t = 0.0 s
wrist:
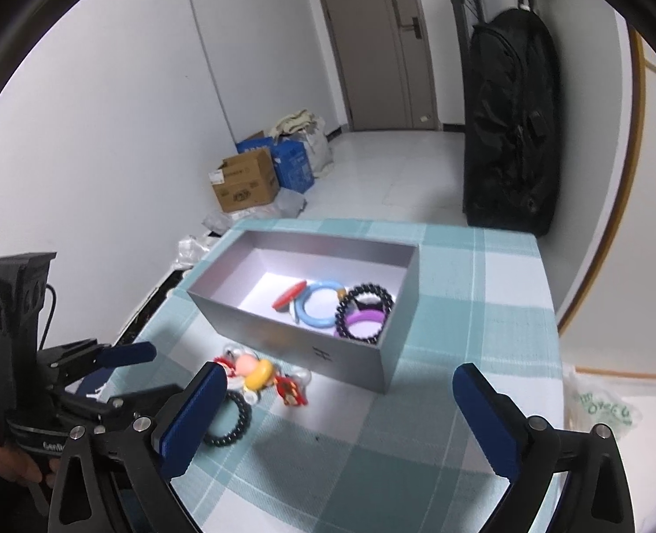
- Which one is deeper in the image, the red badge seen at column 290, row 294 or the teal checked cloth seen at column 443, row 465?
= red badge
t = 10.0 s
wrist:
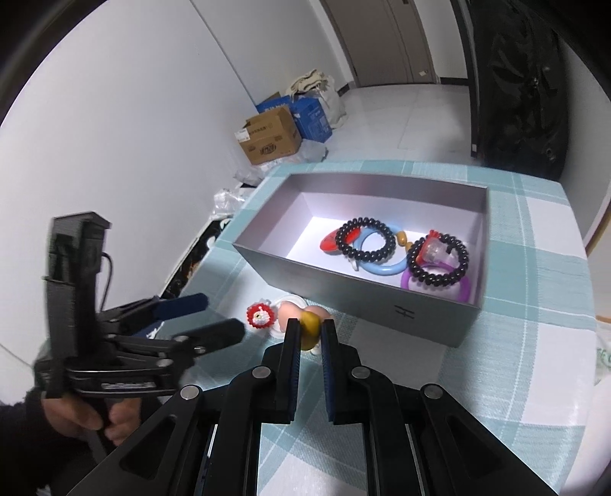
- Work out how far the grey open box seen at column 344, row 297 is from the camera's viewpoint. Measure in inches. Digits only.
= 6.1
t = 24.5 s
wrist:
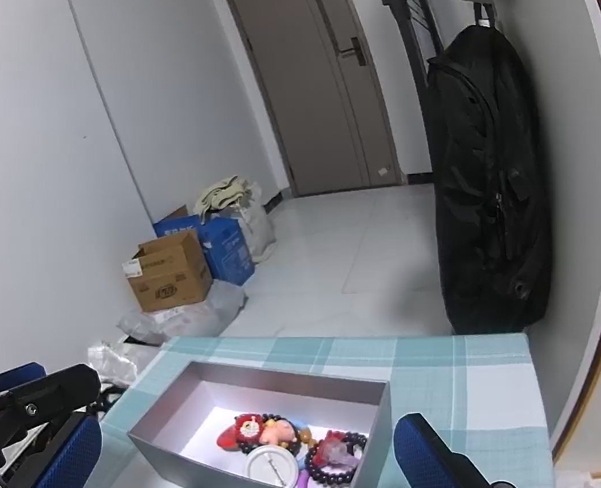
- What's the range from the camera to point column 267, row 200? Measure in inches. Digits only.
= 99.5
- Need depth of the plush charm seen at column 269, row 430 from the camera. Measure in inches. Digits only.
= 9.6
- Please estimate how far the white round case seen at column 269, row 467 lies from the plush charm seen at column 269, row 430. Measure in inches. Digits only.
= 1.2
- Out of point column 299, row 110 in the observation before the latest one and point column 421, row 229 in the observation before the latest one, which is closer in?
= point column 421, row 229 in the observation before the latest one
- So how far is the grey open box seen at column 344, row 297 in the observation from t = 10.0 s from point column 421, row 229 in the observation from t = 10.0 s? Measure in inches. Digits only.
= 3.9
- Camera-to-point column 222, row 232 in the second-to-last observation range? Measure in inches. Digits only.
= 12.4
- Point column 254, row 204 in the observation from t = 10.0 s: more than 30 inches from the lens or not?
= no
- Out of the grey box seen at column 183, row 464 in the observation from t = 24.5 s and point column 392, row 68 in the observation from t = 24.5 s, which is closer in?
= grey box seen at column 183, row 464 in the observation from t = 24.5 s
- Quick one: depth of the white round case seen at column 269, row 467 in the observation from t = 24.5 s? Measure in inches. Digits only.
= 8.6
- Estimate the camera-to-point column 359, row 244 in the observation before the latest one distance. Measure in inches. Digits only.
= 8.2
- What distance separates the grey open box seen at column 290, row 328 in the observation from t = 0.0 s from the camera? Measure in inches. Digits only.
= 6.6
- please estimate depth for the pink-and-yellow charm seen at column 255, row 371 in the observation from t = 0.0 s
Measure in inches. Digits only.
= 7.6
